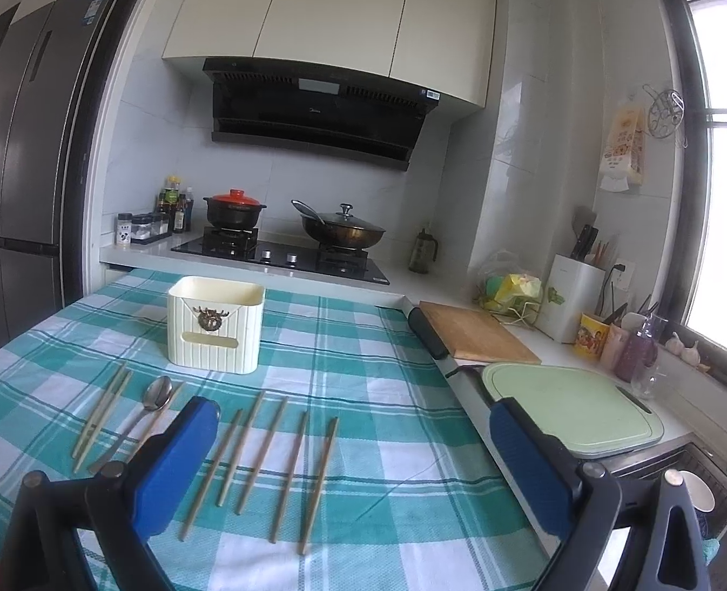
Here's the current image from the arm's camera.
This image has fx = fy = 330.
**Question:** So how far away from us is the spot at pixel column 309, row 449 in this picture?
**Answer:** About 15.7 in

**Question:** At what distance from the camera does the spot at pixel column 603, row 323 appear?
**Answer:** About 30.0 in

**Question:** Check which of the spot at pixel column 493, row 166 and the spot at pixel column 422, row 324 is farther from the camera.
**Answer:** The spot at pixel column 493, row 166

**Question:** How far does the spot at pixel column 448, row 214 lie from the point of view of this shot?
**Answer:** About 53.9 in

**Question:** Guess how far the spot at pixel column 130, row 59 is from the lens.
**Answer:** About 26.2 in

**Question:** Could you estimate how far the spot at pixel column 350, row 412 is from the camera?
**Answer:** About 19.6 in

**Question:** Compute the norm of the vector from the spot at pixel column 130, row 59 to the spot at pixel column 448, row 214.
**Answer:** About 54.5 in

